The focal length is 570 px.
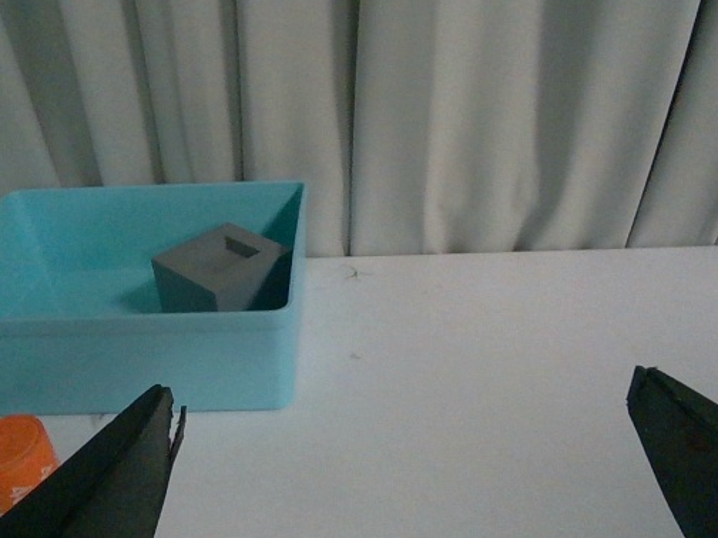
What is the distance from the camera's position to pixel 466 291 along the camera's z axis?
0.595m

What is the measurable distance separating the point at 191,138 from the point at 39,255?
22.2 centimetres

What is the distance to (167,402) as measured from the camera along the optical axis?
0.098m

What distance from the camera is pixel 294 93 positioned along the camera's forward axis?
54.6 cm

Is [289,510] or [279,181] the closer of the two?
[289,510]

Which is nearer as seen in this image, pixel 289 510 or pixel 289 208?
pixel 289 510

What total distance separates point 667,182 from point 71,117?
2.059ft

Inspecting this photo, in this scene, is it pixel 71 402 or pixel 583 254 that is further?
pixel 583 254

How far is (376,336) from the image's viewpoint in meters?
0.533

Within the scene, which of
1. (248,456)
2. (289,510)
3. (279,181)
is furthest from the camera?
(279,181)

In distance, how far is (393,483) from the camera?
0.396m

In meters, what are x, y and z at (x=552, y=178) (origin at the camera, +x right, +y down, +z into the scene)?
(0.207, -0.098, 0.619)

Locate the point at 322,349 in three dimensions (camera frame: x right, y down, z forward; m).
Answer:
(-0.033, 0.073, 0.517)

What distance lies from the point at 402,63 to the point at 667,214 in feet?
1.149

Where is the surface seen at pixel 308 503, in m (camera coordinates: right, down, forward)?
(-0.034, 0.158, 0.382)

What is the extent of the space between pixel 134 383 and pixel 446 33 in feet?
1.307

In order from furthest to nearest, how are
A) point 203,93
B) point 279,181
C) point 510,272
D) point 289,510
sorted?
point 510,272, point 279,181, point 203,93, point 289,510

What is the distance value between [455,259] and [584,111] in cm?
20.2

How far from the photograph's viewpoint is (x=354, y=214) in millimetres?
628

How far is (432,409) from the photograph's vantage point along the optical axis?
45.5 centimetres

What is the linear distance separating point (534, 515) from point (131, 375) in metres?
0.300

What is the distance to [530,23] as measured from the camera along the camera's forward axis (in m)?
0.523

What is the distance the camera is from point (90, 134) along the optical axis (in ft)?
1.883
